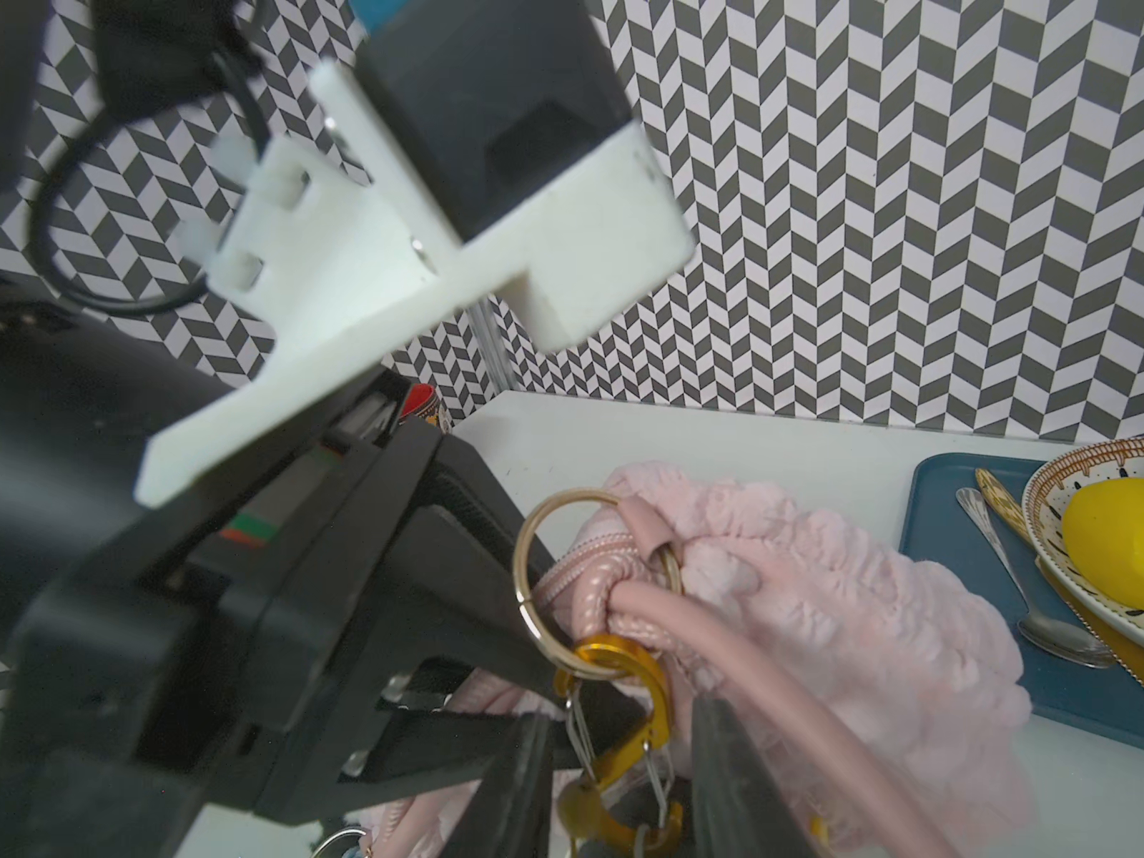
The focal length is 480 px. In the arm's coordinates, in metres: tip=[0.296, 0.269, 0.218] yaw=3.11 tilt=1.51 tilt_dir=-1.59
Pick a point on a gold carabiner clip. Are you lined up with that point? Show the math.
Gold carabiner clip: pixel (589, 824)
Where the gripper would land if lowered vertically: (599, 719)
Error right in the image: about -0.005 m
Error up in the image: about -0.012 m
Image right, in the arm's axes = (cos(yaw), sin(yaw)) = (cos(3.11), sin(3.11)) = (-1.000, 0.032)
Image up, in the arm's axes = (-sin(yaw), cos(yaw)) = (-0.032, -1.000)
Move = error right * image right + error up * image up = -0.005 * (-1.000, 0.032) + (-0.012) * (-0.032, -1.000) = (0.005, 0.012) m
New position = tip + move = (0.296, 0.269) + (0.005, 0.012) = (0.301, 0.281) m
Length of the move = sqrt(0.005^2 + 0.012^2) = 0.013 m
Lined up (within 0.02 m)? 0.013 < 0.02, so yes
